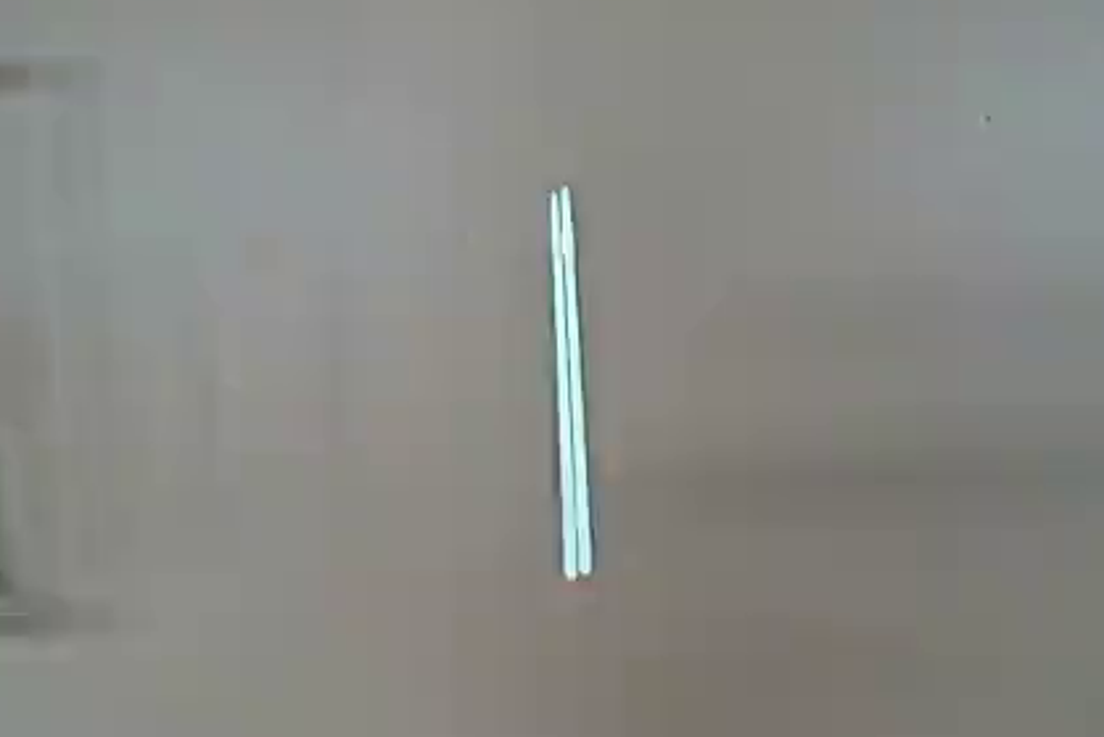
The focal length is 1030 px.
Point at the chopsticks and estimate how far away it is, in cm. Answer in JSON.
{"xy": [566, 384], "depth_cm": 60.3}
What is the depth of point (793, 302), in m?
0.59
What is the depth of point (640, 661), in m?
0.64
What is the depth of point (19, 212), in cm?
59.0
